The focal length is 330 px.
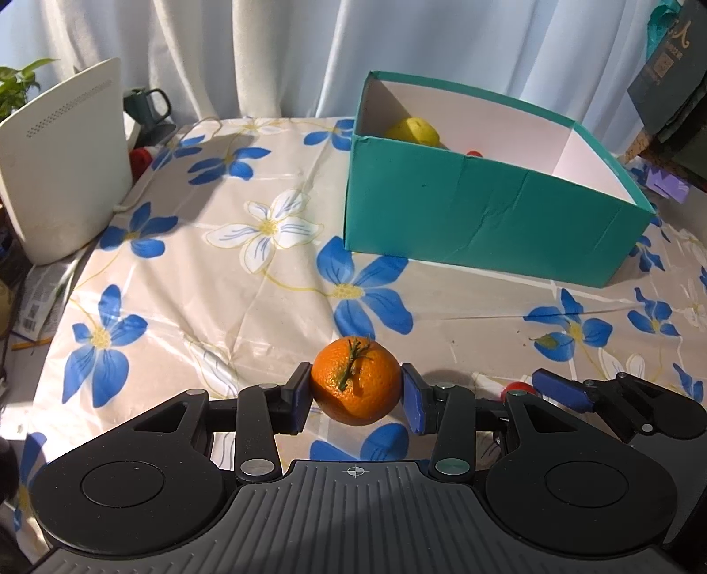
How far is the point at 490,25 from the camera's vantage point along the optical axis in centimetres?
35.3

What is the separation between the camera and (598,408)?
152 millimetres

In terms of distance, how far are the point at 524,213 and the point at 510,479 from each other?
0.224m

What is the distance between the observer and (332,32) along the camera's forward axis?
0.357m

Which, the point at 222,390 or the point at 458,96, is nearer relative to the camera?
the point at 222,390

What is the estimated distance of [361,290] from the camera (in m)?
0.260

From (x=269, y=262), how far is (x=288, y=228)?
3.9 centimetres

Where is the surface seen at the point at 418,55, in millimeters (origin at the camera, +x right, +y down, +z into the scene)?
(98, -357, 401)

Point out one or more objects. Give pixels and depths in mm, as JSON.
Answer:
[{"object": "dimpled orange", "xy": [354, 380], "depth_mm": 117}]

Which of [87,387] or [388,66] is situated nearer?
[87,387]

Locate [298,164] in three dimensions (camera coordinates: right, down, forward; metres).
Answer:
(-0.066, -0.152, 0.369)

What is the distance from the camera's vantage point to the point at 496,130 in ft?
1.192

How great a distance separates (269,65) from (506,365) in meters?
0.474

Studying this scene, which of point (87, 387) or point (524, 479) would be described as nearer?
point (524, 479)

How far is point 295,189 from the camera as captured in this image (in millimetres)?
334

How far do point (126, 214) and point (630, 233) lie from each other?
0.525 meters

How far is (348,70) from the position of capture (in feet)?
1.330

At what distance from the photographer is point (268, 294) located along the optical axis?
0.251 metres
